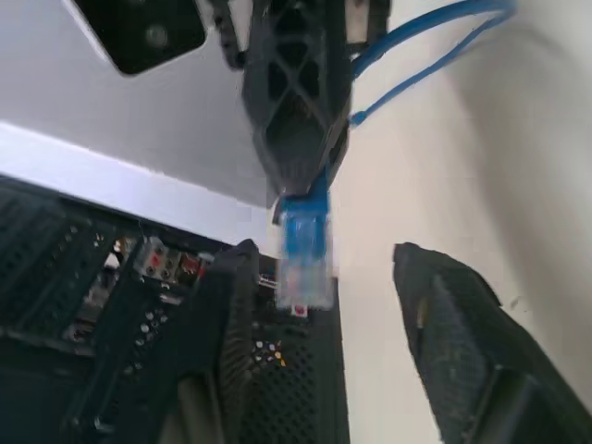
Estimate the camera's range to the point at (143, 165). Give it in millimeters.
878 millimeters.

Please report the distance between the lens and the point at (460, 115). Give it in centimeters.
24.6 centimeters.

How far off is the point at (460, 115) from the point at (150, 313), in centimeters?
25.7 centimeters.

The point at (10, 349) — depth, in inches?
8.3 inches.

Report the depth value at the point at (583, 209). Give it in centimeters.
14.6 centimeters.

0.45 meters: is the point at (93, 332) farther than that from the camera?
Nope.

